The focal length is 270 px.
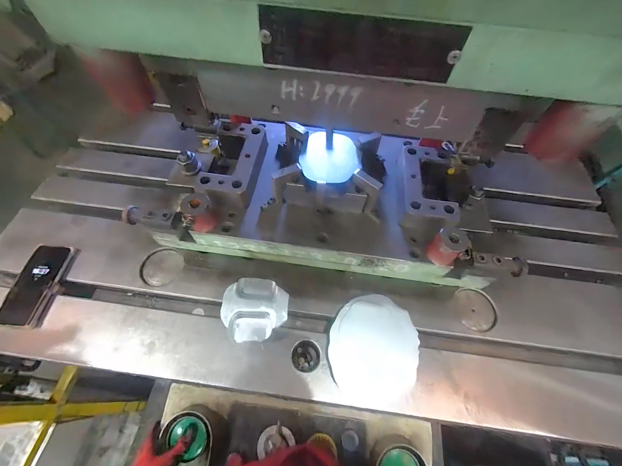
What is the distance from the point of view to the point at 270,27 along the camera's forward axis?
0.201 meters

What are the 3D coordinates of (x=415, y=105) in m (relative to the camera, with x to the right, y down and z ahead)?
(0.104, -0.127, 0.271)

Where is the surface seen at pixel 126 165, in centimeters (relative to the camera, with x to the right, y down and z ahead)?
(-45.7, -16.6, 67.4)

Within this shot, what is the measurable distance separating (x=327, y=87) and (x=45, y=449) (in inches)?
41.62

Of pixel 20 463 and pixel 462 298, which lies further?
pixel 20 463

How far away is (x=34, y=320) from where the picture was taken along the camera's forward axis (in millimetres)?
506

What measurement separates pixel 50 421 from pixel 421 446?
35.41 inches

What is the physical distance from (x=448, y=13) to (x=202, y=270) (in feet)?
1.821

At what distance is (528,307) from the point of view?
57.7 centimetres

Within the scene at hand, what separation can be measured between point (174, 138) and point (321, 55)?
1.971 feet

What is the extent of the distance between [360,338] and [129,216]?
49.5 cm

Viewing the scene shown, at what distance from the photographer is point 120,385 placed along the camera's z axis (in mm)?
1370

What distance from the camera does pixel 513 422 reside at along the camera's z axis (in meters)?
0.450

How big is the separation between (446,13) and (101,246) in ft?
2.249

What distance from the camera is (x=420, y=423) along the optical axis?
499 millimetres

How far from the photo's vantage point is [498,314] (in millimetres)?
538

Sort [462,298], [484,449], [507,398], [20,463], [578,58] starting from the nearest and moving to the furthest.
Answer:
[578,58] → [507,398] → [462,298] → [20,463] → [484,449]

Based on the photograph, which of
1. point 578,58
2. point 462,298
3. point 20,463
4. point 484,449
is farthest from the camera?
point 484,449

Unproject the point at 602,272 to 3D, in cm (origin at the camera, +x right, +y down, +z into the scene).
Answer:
(64.0, 8.7, 59.7)

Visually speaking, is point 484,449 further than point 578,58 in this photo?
Yes

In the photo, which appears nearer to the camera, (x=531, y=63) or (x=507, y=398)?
(x=531, y=63)

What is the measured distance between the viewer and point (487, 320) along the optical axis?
538mm

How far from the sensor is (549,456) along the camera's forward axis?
67.0 cm
